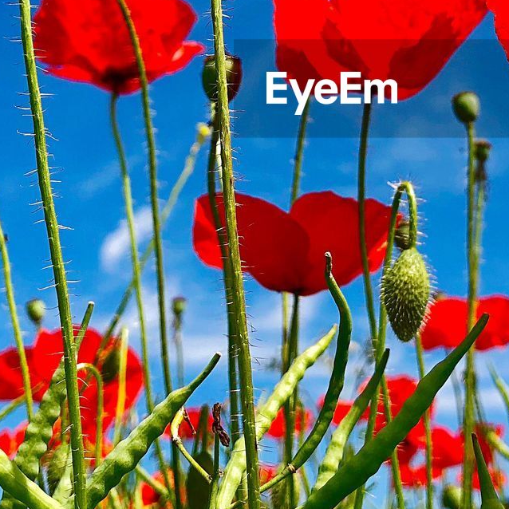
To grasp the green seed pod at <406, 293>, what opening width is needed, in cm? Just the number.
1.2
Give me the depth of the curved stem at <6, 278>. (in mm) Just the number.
370
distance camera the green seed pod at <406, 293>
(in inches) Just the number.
13.8
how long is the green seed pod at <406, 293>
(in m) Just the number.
0.022
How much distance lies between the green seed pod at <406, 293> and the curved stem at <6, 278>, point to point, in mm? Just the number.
102
